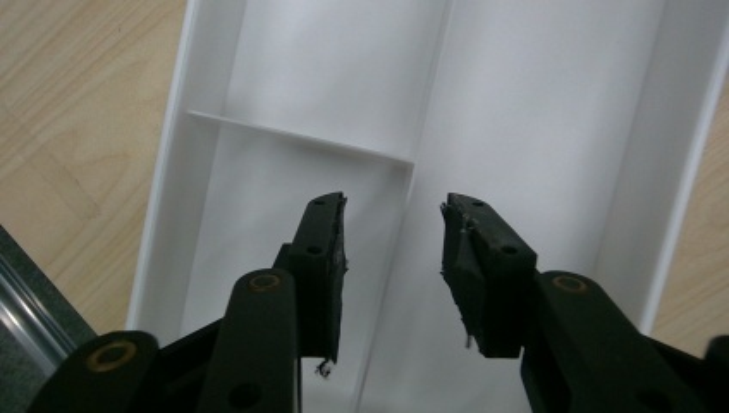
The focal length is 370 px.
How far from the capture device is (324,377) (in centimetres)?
15.1

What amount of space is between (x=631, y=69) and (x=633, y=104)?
0.042 feet

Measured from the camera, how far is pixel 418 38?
14.2 cm

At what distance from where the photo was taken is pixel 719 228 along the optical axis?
0.463 feet

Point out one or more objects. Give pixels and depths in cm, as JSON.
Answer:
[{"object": "cross wall", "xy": [293, 143], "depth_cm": 14.6}]

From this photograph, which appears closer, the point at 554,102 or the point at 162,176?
the point at 162,176

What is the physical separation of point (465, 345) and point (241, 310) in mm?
111

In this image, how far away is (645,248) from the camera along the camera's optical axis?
4.79 inches

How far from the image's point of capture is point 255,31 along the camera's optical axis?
145mm

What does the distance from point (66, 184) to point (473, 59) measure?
17.2 cm

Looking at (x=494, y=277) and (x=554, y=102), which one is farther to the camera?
(x=554, y=102)

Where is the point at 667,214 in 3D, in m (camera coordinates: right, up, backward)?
(0.095, -0.002, -0.116)

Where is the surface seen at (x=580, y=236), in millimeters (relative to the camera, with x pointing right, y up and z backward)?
(84, -12, -144)

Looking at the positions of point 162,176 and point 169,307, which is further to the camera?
point 169,307

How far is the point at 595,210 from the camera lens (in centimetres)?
14.4

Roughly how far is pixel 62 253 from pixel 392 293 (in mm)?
139

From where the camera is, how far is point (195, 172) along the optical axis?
13.8 centimetres

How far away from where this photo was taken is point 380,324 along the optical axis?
0.150 meters
